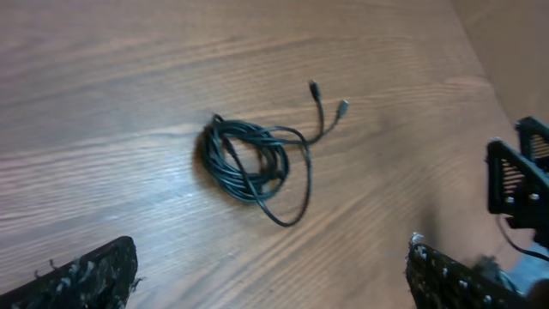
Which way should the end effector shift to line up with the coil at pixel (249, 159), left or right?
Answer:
Left
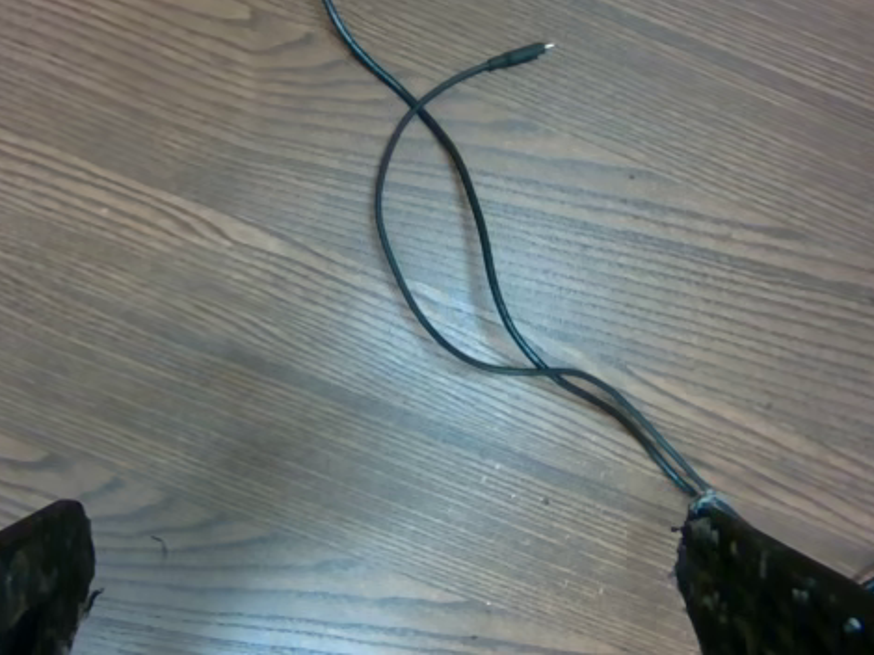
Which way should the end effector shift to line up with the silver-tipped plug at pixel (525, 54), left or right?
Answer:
Right
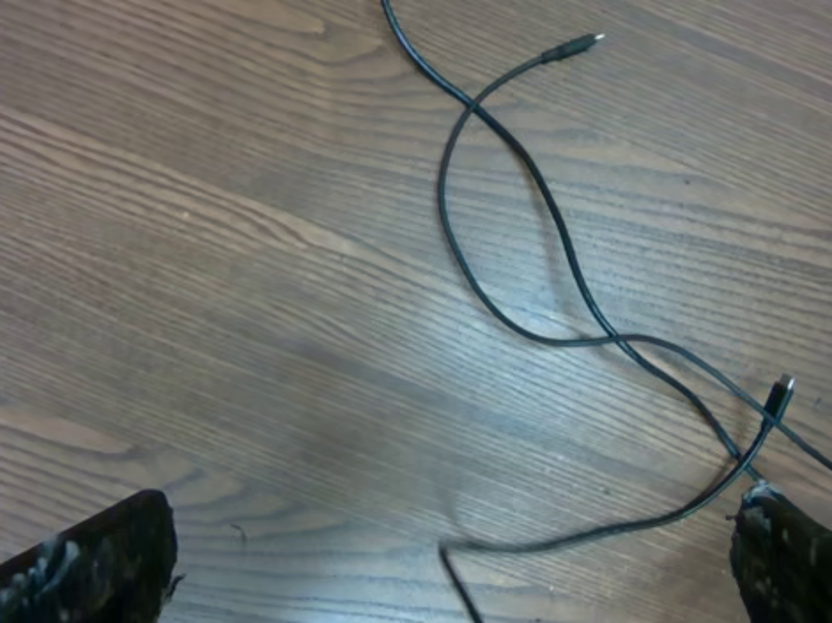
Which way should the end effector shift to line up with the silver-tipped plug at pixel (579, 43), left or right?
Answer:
Right
